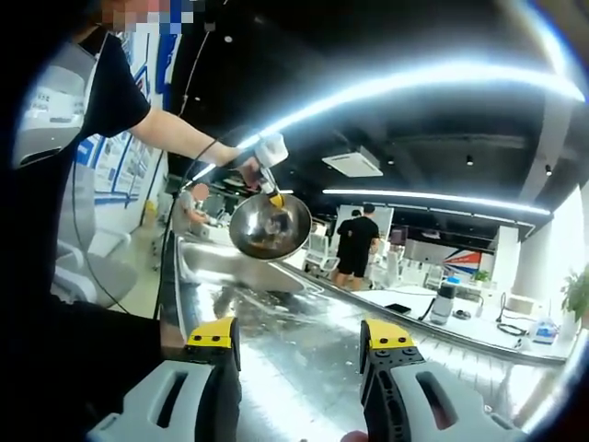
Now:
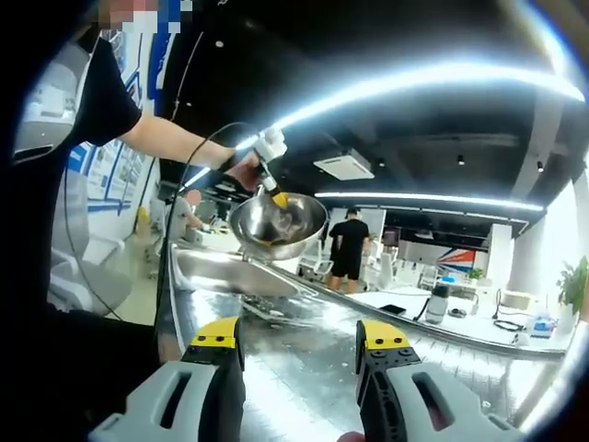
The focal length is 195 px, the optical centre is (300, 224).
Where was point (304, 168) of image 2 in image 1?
[312, 163]
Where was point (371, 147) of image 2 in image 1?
[380, 145]
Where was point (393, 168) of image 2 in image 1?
[402, 166]
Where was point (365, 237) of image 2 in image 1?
[373, 234]
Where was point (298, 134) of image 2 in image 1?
[307, 131]
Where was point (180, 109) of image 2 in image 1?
[189, 103]
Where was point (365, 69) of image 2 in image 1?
[375, 66]
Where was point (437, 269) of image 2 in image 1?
[443, 269]
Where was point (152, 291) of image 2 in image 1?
[155, 284]
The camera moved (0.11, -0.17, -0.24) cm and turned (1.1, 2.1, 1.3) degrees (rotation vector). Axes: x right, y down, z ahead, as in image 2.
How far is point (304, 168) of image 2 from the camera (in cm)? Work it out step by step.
Match in image 1: (312, 163)
Lens distortion: small
Corrected for the turn = (312, 163) rotated by (-1.1, -2.1, -1.3) degrees = (303, 167)
Shift in x = 303 - 304 = -1 px, too small to triangulate
Depth by eye: about 430.5 cm
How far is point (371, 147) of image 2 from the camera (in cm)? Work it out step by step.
Match in image 1: (380, 145)
Lens distortion: too large to triangulate
Depth by eye: about 294.8 cm
